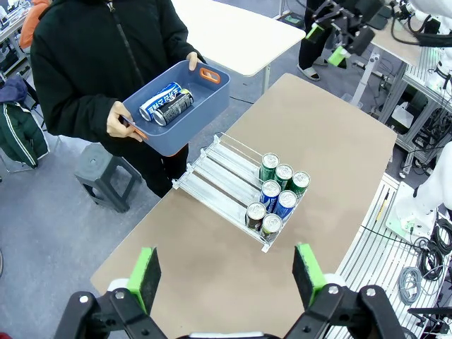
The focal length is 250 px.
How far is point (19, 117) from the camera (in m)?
1.534
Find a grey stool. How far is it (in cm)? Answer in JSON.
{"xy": [96, 167], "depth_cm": 146.0}
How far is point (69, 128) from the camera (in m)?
0.631
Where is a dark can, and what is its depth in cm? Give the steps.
Pixel: (171, 109)
Edge pixels: (156, 121), (190, 94)
Apparent size = √((190 - 156)² + (121 - 94)²) = 43 px
True size ≈ 12.3 cm
Depth = focal length · true size / apparent size = 250 · 12.3 / 43 = 71.5 cm
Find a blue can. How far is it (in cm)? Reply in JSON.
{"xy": [286, 204], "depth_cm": 66.1}
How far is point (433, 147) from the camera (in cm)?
159.1
